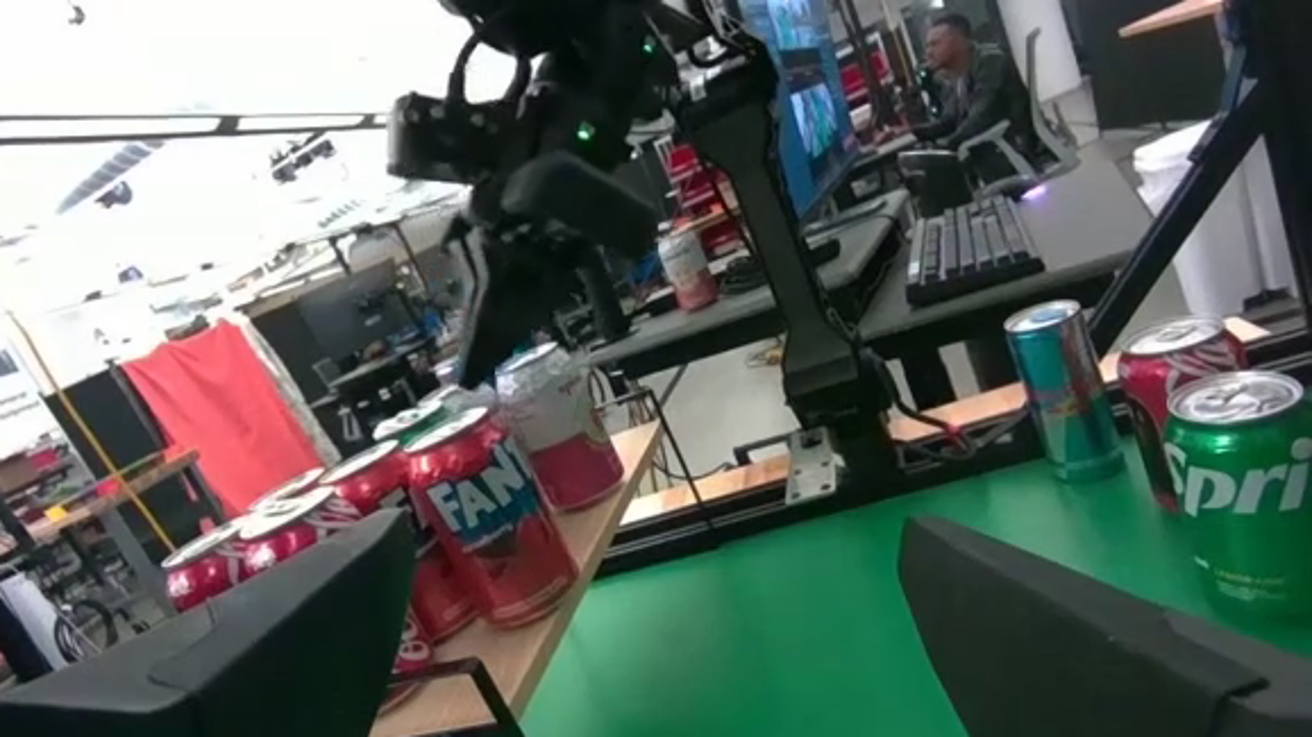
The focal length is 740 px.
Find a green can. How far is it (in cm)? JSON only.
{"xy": [1238, 427], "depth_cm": 35.6}
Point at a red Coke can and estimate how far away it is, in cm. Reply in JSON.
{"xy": [366, 479], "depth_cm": 43.5}
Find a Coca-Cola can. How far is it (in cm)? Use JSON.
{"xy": [1183, 350], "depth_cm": 44.4}
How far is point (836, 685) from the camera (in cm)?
49.1
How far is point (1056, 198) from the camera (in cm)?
114.1
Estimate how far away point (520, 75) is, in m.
0.353
